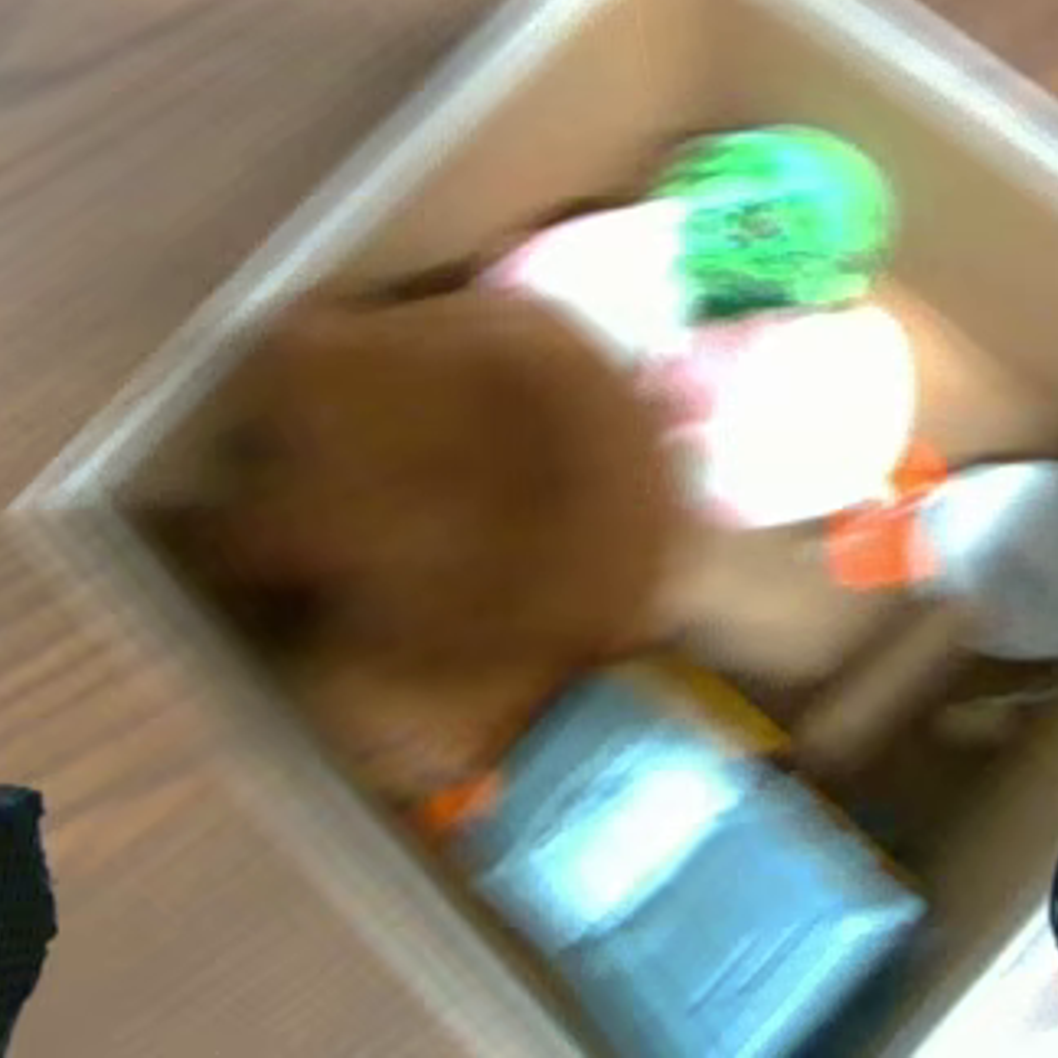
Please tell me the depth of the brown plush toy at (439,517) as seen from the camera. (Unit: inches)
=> 8.3 in
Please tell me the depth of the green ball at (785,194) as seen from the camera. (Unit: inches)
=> 10.1 in
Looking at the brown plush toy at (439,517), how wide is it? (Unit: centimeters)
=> 8.9 cm
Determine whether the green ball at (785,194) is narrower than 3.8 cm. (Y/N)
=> N
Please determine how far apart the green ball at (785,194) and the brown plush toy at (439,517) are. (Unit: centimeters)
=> 11.9 cm
